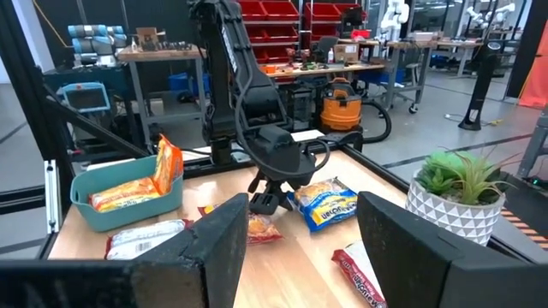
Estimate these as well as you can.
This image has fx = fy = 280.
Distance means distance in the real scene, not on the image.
(1) How much is the distance from the point at x=401, y=43 to the point at x=205, y=135?
Solution: The vector from the point at x=401, y=43 to the point at x=205, y=135 has a length of 3.29 m.
(2) State how much farther from the camera the point at x=205, y=135 is than the point at x=362, y=249.
Solution: Along the optical axis, the point at x=205, y=135 is offset behind the point at x=362, y=249 by 0.26 m.
(3) depth from camera for the point at x=49, y=26
Solution: From the lens, the point at x=49, y=26 is about 3.46 m away.
(4) I wonder if the point at x=475, y=56 is further away from the camera than the point at x=401, y=43. Write 1 for yes and 0 for no.
Solution: 1
(5) For the log: distance between the point at x=419, y=133 and the point at x=448, y=14?
Solution: The point at x=419, y=133 and the point at x=448, y=14 sit about 3.20 m from each other.
(6) i need the depth for the point at x=419, y=133
Solution: The picture puts the point at x=419, y=133 at a depth of 3.12 m.
